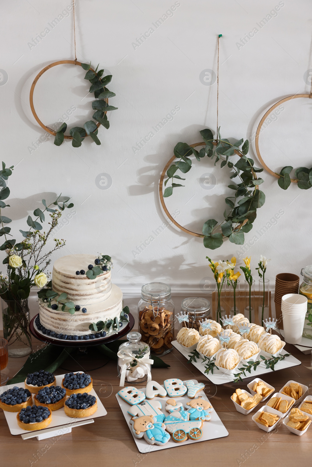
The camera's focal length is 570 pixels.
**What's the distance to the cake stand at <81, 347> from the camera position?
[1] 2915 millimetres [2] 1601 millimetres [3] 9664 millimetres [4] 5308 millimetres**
[2] 1601 millimetres

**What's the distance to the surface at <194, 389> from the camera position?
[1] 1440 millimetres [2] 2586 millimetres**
[1] 1440 millimetres

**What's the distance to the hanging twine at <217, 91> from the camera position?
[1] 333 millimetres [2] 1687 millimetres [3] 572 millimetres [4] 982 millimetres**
[2] 1687 millimetres

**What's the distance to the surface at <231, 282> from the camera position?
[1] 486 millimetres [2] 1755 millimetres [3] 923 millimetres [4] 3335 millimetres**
[2] 1755 millimetres

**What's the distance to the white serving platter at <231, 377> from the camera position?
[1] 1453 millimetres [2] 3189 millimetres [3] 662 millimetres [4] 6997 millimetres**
[1] 1453 millimetres

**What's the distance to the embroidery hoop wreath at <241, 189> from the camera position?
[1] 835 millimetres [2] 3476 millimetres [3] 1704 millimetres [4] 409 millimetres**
[3] 1704 millimetres

